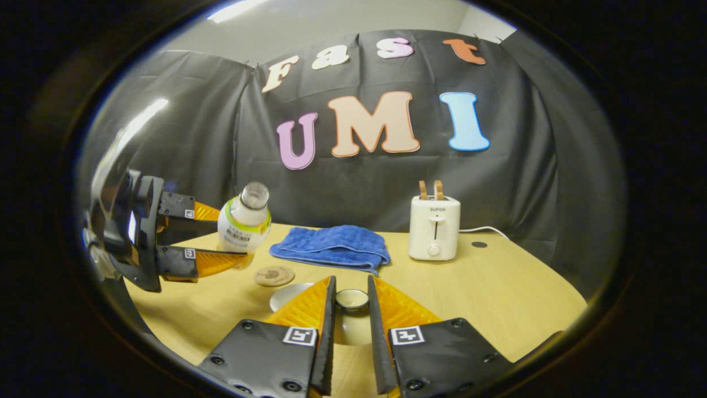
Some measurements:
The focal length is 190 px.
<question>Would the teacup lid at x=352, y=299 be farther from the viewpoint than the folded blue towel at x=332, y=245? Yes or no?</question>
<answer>no</answer>
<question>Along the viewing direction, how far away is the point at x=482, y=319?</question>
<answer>Roughly 0.166 metres.</answer>
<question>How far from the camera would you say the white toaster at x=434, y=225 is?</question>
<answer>The depth is 0.398 metres.</answer>
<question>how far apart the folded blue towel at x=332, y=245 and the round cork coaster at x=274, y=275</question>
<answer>Approximately 0.176 metres.</answer>
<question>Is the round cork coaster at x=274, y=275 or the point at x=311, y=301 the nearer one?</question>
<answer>The point at x=311, y=301 sits closer.</answer>
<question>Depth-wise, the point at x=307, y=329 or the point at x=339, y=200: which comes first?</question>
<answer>The point at x=307, y=329 is closer.</answer>
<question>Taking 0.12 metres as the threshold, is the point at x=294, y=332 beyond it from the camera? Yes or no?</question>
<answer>no</answer>
